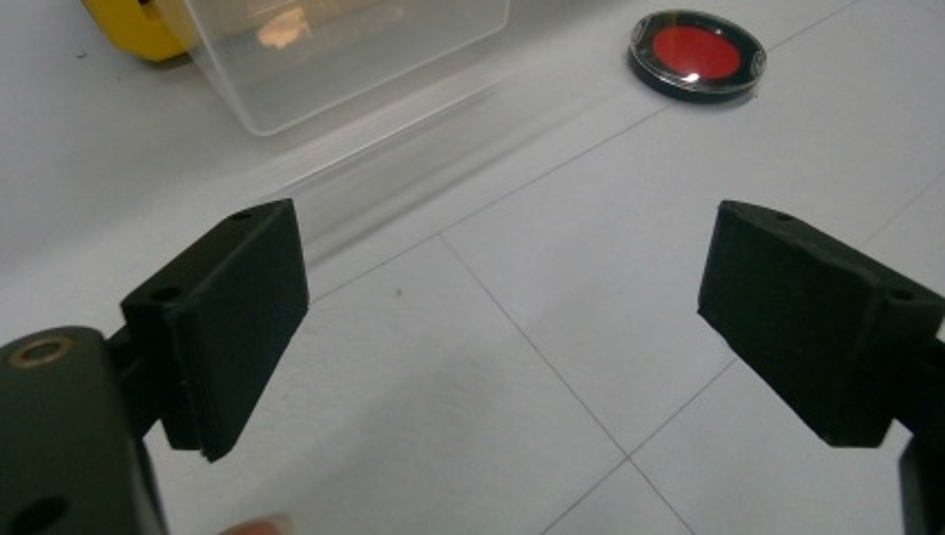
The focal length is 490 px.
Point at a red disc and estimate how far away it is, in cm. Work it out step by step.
Location: (694, 50)
Edges: (653, 41), (737, 62)
Size in the image = √((737 − 653)² + (62 − 41)²) = 87 px
Actual size ≈ 3.9 cm
Depth = focal length × actual size ÷ size in the image = 490 × 3.9 ÷ 87 = 22.0 cm
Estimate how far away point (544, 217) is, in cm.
17.7
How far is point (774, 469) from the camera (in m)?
0.134
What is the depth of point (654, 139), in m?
0.202
